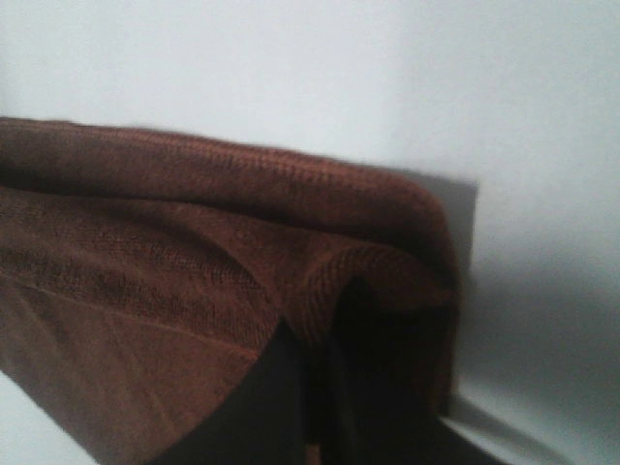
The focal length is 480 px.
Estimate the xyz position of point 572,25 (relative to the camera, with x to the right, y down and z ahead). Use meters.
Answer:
(0.051, -0.037, 0.096)

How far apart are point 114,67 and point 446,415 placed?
0.560ft

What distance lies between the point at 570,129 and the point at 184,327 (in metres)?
0.13

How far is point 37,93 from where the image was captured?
0.764 ft

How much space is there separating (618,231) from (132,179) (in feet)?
0.52

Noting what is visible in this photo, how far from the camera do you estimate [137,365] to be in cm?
19.9

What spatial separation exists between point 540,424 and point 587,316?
2.8cm

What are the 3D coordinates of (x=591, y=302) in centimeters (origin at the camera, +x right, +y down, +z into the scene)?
(5.7, 1.8, 10.0)

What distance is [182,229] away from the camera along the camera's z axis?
16.4 centimetres

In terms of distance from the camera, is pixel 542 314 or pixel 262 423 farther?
pixel 542 314

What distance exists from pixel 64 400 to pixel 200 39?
0.20m

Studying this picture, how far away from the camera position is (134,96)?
18.7 cm

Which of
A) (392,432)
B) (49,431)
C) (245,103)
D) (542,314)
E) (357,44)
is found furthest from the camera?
(49,431)

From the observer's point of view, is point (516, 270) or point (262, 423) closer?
point (262, 423)

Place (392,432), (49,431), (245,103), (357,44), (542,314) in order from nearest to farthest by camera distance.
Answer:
(392,432) < (542,314) < (357,44) < (245,103) < (49,431)

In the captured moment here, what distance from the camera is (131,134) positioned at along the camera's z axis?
184mm

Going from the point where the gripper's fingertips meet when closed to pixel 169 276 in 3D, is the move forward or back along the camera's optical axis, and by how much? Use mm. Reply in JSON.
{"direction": "forward", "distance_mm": 43}

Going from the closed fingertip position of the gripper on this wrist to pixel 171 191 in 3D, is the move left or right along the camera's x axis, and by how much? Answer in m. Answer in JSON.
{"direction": "left", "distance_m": 0.049}

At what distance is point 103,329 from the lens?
0.692 feet

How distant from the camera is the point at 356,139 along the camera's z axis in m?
0.13

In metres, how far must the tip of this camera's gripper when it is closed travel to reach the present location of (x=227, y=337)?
0.05

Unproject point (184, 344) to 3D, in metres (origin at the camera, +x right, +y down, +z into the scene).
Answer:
(-0.045, 0.046, 0.175)

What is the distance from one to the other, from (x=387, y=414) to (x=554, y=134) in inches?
2.60

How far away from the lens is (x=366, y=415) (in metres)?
0.07

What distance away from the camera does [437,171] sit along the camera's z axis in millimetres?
117

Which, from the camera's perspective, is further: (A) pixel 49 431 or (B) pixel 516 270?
(A) pixel 49 431

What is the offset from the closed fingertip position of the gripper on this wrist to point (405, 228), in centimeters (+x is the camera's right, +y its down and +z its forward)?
(2.4, -2.8, 0.1)
